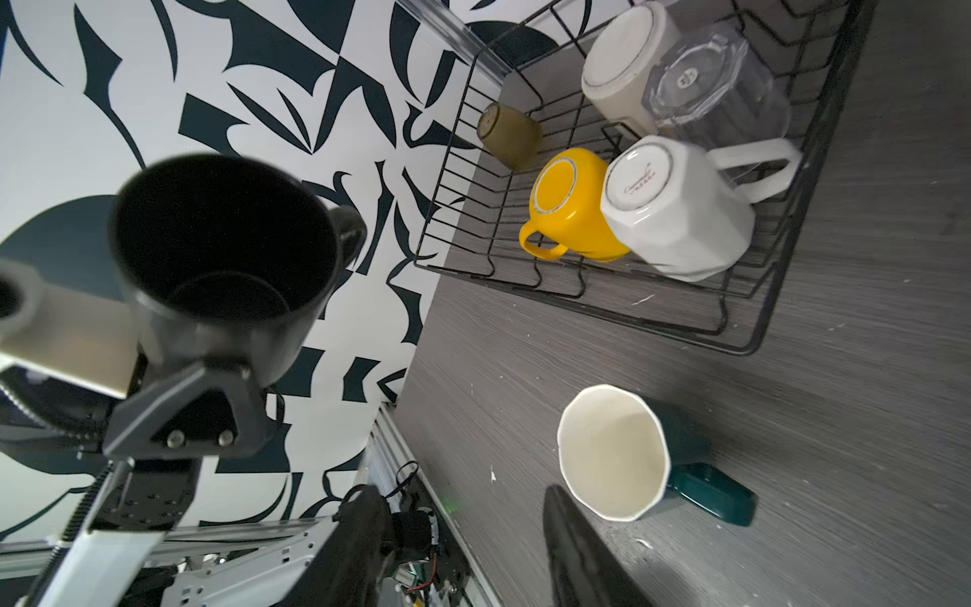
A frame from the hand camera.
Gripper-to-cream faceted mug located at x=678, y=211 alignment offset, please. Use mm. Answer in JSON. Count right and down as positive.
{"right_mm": 133, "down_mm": -42}

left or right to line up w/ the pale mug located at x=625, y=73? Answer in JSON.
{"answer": "right"}

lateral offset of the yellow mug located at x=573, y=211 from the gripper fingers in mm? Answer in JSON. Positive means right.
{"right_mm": 89}

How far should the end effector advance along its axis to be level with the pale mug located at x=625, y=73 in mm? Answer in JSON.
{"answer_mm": 287}

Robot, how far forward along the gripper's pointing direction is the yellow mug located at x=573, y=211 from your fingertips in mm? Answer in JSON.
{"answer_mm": 234}

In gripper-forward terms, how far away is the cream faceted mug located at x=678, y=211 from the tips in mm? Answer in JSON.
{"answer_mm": 157}

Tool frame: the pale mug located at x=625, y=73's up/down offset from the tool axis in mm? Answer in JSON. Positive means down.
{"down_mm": -125}

